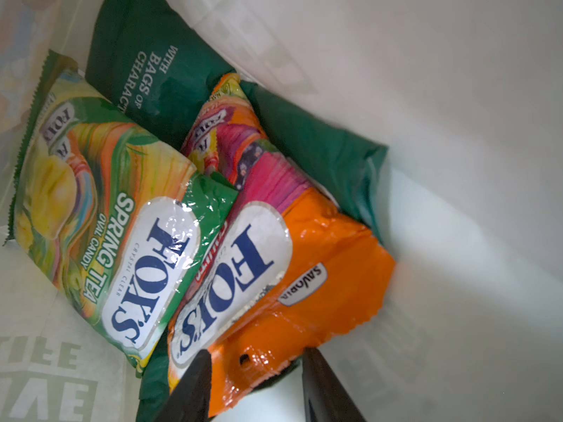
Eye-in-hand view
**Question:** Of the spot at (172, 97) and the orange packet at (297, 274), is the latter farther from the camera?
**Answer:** No

